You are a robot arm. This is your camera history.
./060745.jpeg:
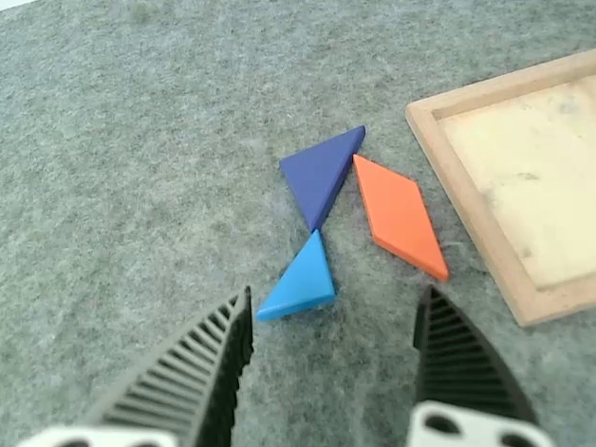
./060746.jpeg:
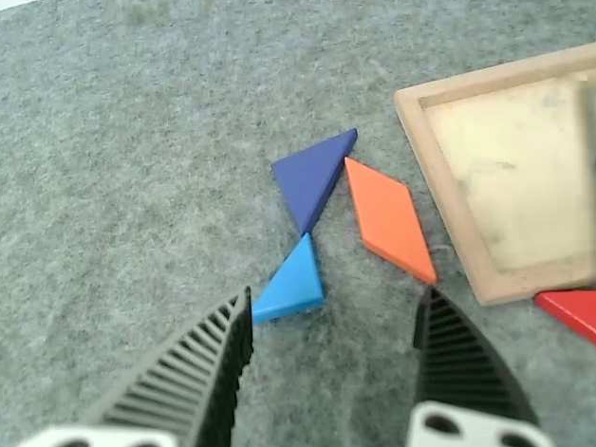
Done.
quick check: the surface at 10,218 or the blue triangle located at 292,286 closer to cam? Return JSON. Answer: {"estimate": "blue triangle located at 292,286"}
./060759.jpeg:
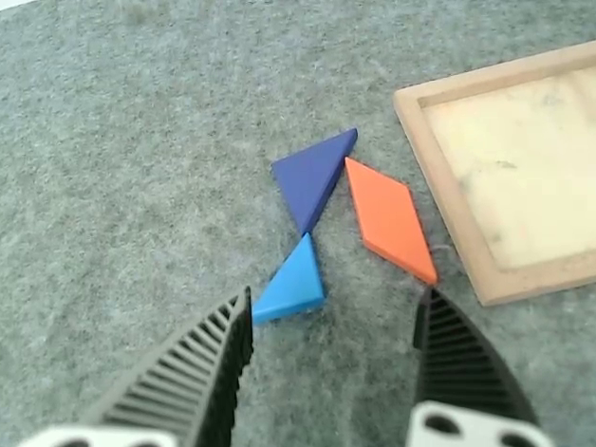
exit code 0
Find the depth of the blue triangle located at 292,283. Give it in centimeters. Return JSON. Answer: {"estimate_cm": 18.0}
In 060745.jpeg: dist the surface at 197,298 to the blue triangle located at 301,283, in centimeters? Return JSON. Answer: {"estimate_cm": 5.1}
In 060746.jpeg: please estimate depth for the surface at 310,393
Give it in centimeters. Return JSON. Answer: {"estimate_cm": 16.7}
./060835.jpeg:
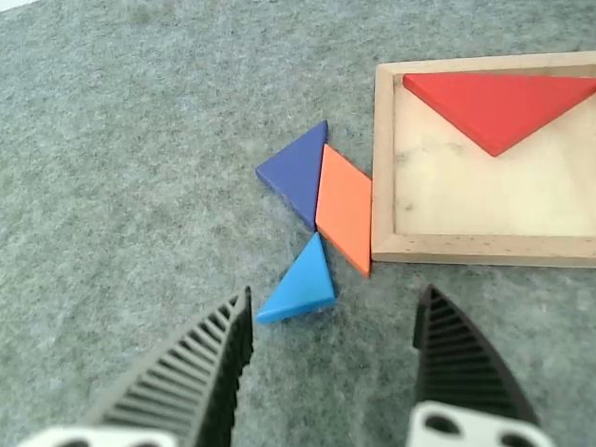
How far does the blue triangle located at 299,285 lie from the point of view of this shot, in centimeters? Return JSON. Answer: {"estimate_cm": 18.0}
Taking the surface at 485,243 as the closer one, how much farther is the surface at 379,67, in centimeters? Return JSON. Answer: {"estimate_cm": 6.1}
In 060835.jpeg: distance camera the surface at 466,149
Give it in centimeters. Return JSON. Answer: {"estimate_cm": 21.0}
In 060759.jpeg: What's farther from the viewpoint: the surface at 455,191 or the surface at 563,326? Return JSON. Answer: {"estimate": "surface at 455,191"}
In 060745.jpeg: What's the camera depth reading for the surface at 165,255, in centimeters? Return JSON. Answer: {"estimate_cm": 21.0}
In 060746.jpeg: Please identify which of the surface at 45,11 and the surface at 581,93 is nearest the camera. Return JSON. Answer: {"estimate": "surface at 581,93"}
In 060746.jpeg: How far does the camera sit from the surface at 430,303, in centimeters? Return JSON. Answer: {"estimate_cm": 11.8}
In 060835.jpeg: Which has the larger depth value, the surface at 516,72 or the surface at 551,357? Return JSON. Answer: {"estimate": "surface at 516,72"}
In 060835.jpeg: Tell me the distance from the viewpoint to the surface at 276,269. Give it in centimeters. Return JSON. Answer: {"estimate_cm": 19.6}
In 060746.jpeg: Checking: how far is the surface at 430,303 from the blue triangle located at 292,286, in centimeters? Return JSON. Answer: {"estimate_cm": 7.3}
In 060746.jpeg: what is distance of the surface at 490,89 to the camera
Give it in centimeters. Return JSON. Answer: {"estimate_cm": 22.4}
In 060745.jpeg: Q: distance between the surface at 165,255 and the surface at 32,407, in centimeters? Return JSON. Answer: {"estimate_cm": 8.5}
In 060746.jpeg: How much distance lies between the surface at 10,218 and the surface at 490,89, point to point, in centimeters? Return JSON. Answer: {"estimate_cm": 26.8}
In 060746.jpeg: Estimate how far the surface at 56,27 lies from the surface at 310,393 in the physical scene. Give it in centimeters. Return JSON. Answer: {"estimate_cm": 33.1}
